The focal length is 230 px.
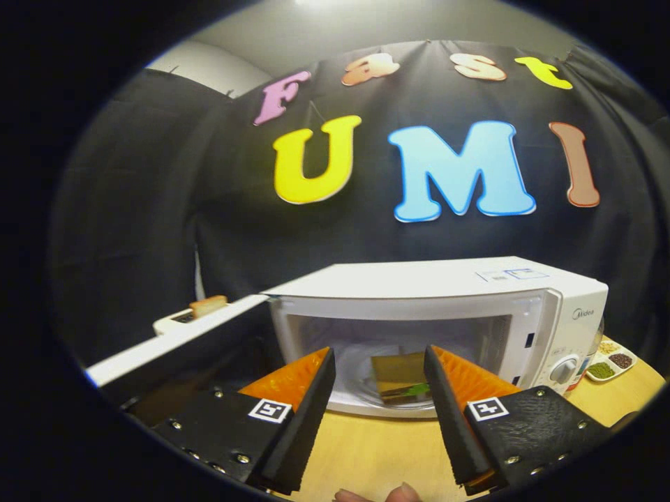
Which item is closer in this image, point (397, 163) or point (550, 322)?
point (550, 322)

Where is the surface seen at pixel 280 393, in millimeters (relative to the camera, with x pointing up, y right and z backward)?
(-78, -31, -89)

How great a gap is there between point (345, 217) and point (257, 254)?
1.113ft

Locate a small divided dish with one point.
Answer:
(610,362)

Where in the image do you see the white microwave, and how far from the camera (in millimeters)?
(446, 307), 190 millimeters

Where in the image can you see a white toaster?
[188,317]

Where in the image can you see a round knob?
(563, 369)

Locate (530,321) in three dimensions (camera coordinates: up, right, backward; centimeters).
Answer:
(-8.0, 18.8, -15.3)

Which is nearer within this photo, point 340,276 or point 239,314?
point 239,314

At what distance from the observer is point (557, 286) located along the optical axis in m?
0.14

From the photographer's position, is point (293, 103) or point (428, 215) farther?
point (293, 103)

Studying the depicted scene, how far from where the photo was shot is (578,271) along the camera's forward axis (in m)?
0.33

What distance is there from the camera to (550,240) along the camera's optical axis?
369 millimetres

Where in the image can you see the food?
(400, 380)

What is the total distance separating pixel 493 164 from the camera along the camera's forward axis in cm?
42.1

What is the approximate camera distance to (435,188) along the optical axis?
49.5cm

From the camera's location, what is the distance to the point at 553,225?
1.186 ft

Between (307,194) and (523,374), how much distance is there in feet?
2.21

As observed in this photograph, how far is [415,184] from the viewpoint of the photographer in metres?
0.52

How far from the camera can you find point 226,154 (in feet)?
2.70

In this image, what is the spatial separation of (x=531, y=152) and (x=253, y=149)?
906 mm

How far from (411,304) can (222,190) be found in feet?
2.88

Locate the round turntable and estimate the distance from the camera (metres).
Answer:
(369, 397), 0.273 metres
